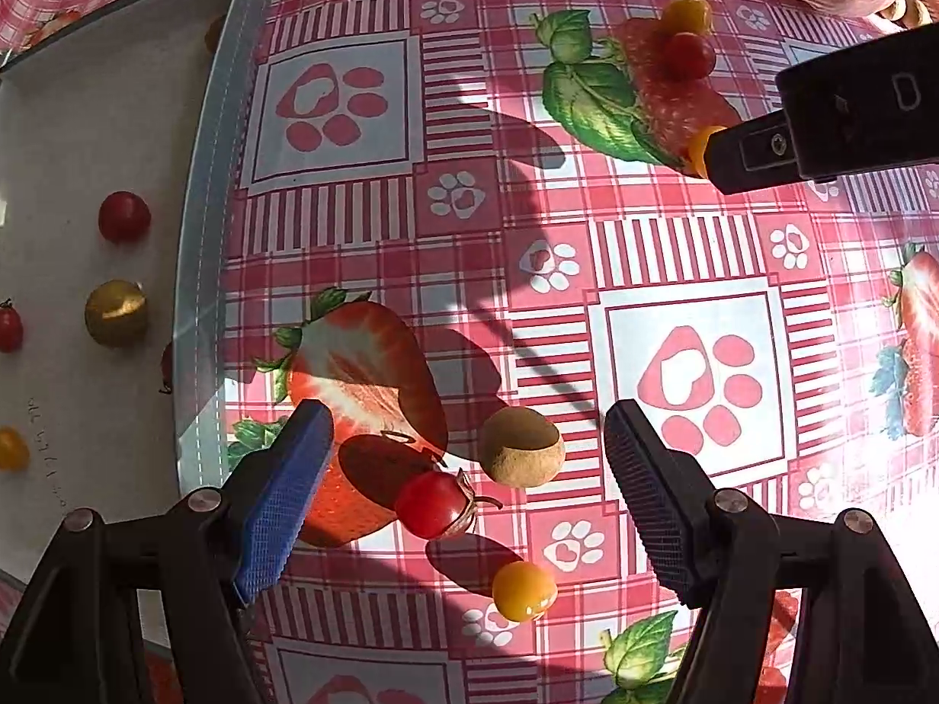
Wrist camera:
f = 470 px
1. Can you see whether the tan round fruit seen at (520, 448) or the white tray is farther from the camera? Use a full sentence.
Of the tan round fruit seen at (520, 448) and the white tray, the camera is farther from the white tray.
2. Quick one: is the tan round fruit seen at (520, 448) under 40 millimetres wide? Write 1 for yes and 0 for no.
1
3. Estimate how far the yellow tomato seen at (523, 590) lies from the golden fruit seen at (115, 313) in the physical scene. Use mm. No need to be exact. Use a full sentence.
distance from the golden fruit seen at (115, 313) to the yellow tomato seen at (523, 590) is roughly 168 millimetres
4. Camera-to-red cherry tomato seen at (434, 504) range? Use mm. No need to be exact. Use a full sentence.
The red cherry tomato seen at (434, 504) sits 125 millimetres from the camera.
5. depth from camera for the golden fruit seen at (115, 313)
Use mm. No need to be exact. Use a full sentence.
The golden fruit seen at (115, 313) sits 137 millimetres from the camera.
